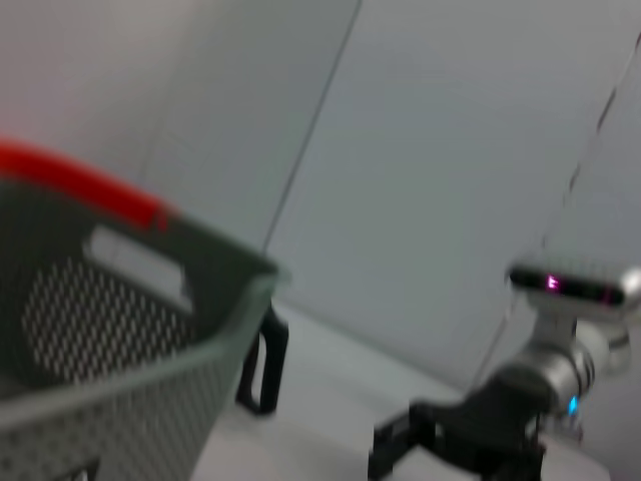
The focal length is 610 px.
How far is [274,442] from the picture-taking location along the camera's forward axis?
0.54 meters

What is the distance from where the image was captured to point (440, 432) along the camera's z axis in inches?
18.19

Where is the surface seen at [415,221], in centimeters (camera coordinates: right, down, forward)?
(15.2, -3.4, 92.1)

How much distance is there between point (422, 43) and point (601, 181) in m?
0.32

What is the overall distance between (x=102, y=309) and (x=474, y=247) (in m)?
0.59

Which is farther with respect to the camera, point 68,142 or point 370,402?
point 370,402

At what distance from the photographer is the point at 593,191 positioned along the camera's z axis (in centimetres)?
84.5

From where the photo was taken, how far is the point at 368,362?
2.700 feet

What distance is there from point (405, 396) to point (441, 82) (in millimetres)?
447

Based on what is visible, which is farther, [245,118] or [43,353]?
[245,118]

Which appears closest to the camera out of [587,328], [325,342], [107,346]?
[107,346]

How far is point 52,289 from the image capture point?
0.47 metres

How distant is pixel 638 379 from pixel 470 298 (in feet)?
0.80

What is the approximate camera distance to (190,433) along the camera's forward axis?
1.185ft

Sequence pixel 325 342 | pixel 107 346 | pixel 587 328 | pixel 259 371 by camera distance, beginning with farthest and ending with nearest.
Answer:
pixel 325 342 > pixel 259 371 > pixel 587 328 > pixel 107 346

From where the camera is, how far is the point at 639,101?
32.14 inches

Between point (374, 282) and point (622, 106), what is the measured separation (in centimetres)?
42.1

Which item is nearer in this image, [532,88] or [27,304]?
[27,304]

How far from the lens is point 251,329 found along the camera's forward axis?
0.38 metres

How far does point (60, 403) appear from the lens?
0.762 feet

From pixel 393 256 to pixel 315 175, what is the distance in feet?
0.57

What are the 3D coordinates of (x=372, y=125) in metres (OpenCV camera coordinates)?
(0.087, -0.180, 0.922)

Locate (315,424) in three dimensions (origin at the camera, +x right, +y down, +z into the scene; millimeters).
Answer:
(2, 177, 601)
